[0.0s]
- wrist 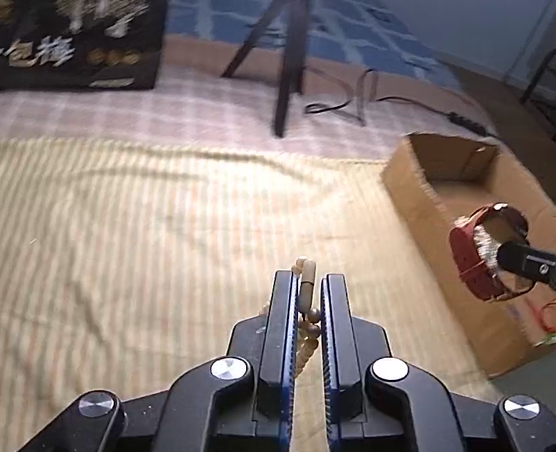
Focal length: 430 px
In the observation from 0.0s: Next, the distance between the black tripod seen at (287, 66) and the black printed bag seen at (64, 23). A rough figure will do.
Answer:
252 mm
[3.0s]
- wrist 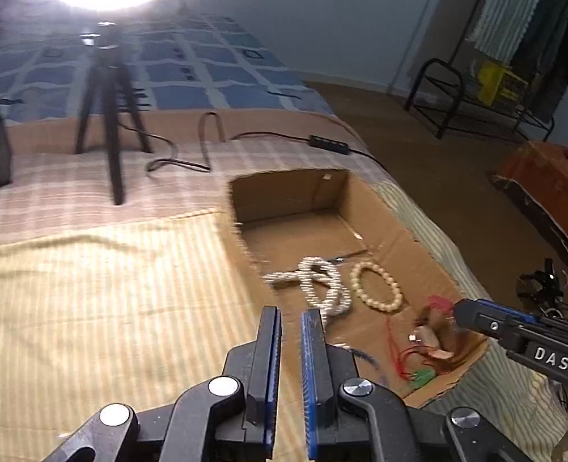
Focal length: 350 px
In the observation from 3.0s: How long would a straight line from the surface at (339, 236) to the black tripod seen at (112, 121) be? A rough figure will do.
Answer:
290 mm
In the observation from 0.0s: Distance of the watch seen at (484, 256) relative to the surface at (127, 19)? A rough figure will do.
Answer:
406 mm
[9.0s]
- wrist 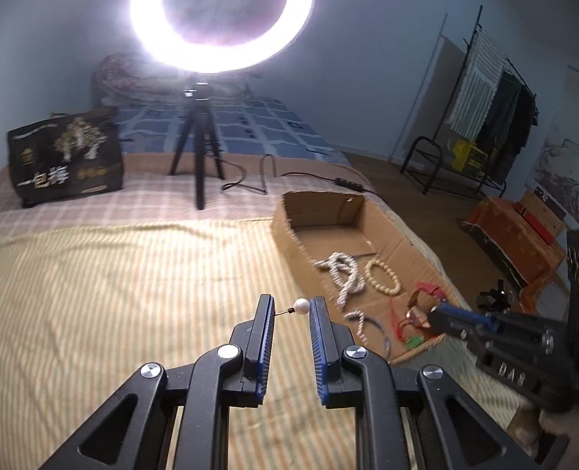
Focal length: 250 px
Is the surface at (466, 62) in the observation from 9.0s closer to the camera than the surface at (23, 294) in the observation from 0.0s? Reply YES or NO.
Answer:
NO
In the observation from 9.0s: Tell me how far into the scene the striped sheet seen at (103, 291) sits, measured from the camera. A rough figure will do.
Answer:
228 mm
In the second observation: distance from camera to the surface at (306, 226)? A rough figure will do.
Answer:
404 mm
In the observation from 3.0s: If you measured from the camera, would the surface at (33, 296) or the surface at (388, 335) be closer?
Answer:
the surface at (33, 296)
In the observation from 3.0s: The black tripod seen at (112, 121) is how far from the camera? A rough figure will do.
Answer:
338 mm
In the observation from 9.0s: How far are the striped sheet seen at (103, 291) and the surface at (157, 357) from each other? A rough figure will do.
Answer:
106 mm
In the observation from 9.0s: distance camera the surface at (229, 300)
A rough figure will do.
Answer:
271 mm
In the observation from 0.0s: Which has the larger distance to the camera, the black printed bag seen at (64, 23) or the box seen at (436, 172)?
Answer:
the box
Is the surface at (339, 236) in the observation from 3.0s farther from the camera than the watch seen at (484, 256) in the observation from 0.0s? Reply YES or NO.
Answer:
YES
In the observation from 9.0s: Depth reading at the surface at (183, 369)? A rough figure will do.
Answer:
71 mm
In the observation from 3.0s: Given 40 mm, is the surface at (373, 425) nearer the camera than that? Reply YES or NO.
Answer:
NO
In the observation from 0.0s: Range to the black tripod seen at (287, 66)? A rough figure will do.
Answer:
453 mm
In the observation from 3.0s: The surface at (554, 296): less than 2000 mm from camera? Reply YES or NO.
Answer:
YES
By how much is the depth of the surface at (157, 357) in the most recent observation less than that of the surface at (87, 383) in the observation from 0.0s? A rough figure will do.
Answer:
41 mm
